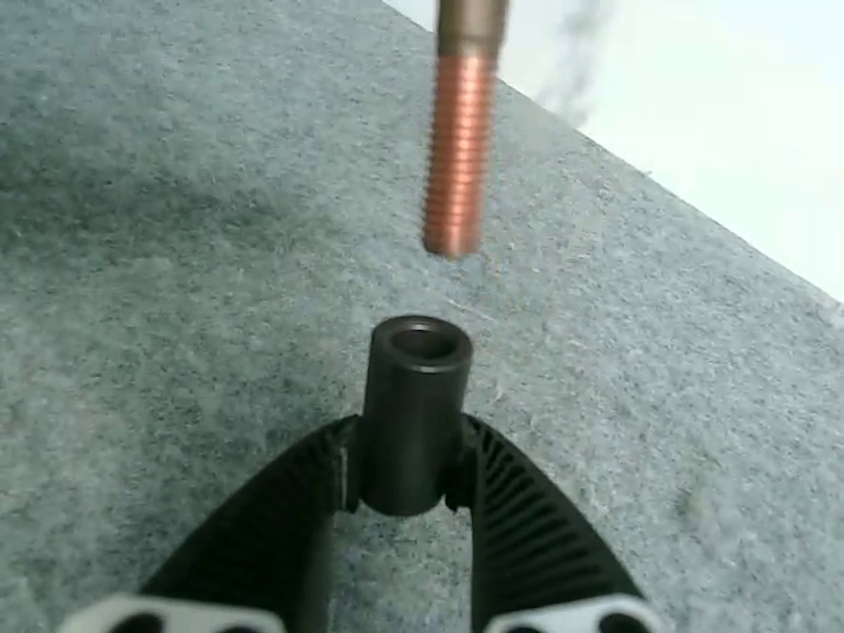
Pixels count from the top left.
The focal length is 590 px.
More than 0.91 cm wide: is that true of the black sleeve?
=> Yes.
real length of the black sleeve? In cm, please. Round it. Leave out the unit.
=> 4
